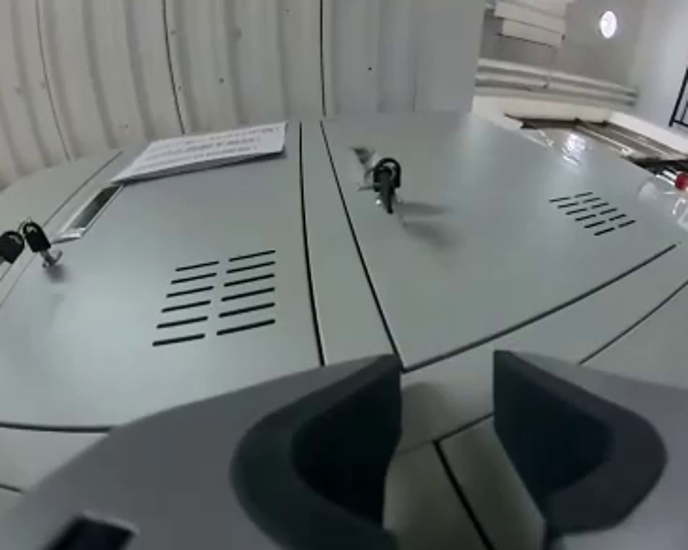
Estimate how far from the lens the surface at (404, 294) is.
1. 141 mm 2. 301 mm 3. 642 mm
1
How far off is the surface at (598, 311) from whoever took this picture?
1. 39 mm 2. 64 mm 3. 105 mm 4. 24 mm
3
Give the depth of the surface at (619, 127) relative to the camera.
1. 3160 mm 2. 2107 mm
1
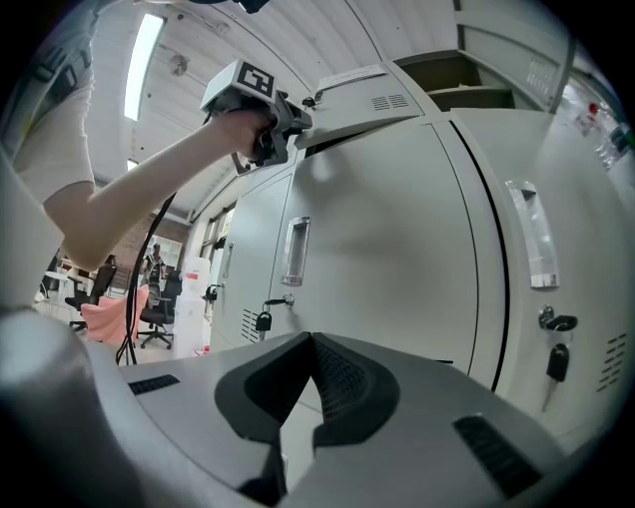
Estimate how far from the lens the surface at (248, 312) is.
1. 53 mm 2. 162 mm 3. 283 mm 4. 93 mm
3
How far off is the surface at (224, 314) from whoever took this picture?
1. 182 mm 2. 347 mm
2
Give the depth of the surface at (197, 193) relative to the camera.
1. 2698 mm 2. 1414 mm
1
